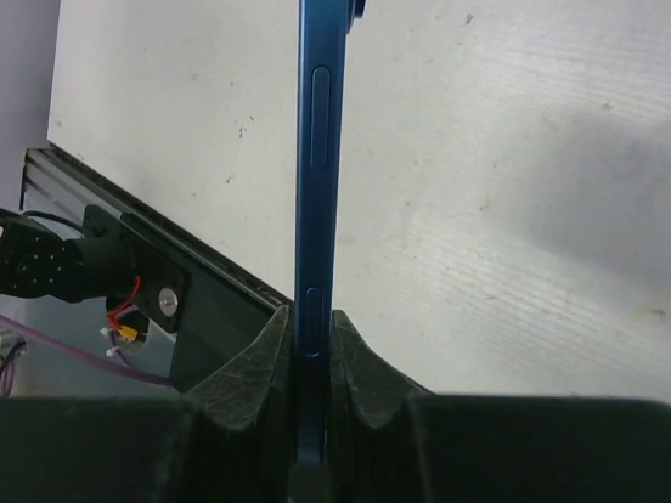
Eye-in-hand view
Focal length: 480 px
**Question:** Could you check if the slim blue phone at (x=314, y=151) is closer to the camera than 16 cm?
**Answer:** Yes.

**Question:** For this photo, is the spot at pixel (x=387, y=119) or the spot at pixel (x=578, y=187) closer to the camera?
**Answer:** spot at pixel (x=578, y=187)

**Question:** What's the length of the vector from the slim blue phone at (x=314, y=151) to the spot at pixel (x=69, y=416)? In centimeters, please. No need to be exact. Digits only.
**Answer:** 7

**Question:** Work out which of the spot at pixel (x=383, y=49) and the spot at pixel (x=69, y=416) is closer to the camera.
**Answer:** spot at pixel (x=69, y=416)

**Question:** Which is closest to the camera between the spot at pixel (x=497, y=159) and the spot at pixel (x=157, y=26)?
**Answer:** spot at pixel (x=497, y=159)

**Question:** How far is the spot at pixel (x=157, y=26) located from the spot at pixel (x=407, y=271)? In centimeters, please. No need to be exact. Digits only.
**Answer:** 35

